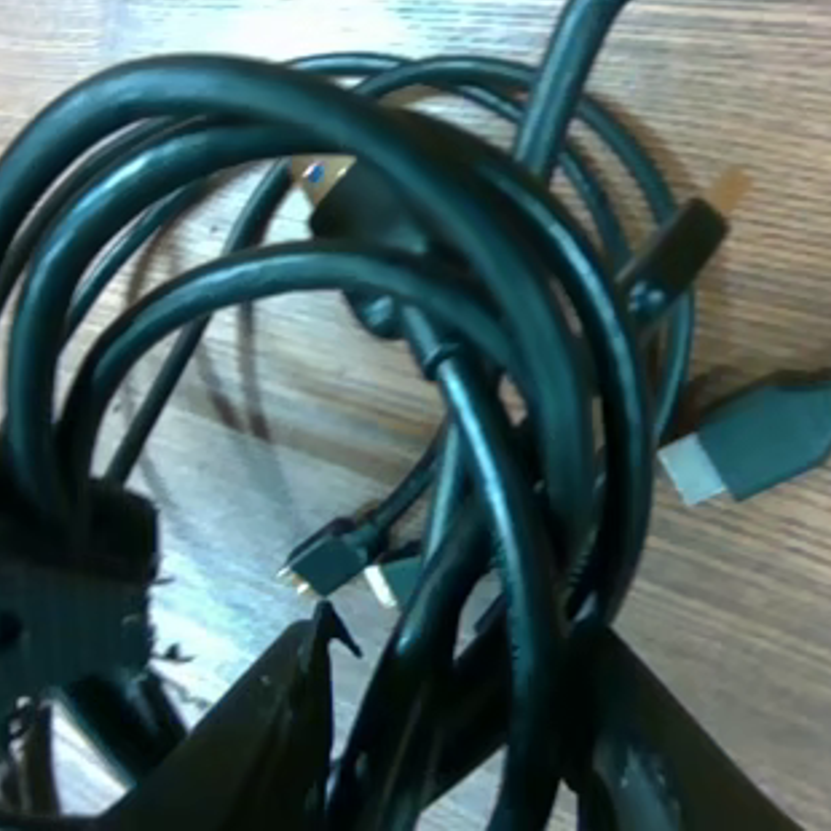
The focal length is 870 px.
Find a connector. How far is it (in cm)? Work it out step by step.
Location: (770, 432)
Edges: (765, 382), (808, 468)
Apparent span = √((808 − 765)² + (468 − 382)²) = 96 px
Physical span ≈ 1.9 cm
Depth = focal length × physical span / apparent span = 870 × 1.9 / 96 = 17.2 cm
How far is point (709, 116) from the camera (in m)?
0.19
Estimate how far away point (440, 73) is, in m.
0.21
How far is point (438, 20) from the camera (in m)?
0.21
